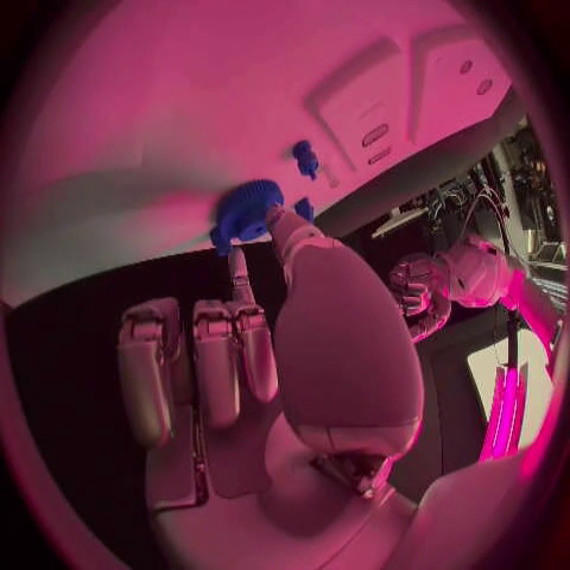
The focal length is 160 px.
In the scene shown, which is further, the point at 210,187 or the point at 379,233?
the point at 379,233

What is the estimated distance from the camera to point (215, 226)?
14.4cm

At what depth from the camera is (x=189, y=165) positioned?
0.222 ft

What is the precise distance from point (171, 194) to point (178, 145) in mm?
33

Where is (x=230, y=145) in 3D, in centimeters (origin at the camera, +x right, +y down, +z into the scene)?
(-2.7, -5.9, 7.0)

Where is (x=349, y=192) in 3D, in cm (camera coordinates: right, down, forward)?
(10.0, -10.7, 20.6)

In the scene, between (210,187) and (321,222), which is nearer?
(210,187)

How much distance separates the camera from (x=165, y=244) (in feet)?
0.405

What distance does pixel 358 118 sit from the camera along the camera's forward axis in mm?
71

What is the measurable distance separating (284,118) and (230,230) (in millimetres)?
85

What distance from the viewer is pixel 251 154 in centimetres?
8.4

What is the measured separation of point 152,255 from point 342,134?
0.599ft

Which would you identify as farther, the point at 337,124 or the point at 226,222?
the point at 226,222

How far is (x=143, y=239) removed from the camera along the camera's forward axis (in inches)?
3.84

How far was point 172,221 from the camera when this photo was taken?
102mm

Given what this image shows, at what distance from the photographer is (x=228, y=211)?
0.374ft

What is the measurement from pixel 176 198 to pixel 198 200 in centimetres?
1.7

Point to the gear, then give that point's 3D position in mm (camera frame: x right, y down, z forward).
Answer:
(246, 213), at (-28, -46, 121)
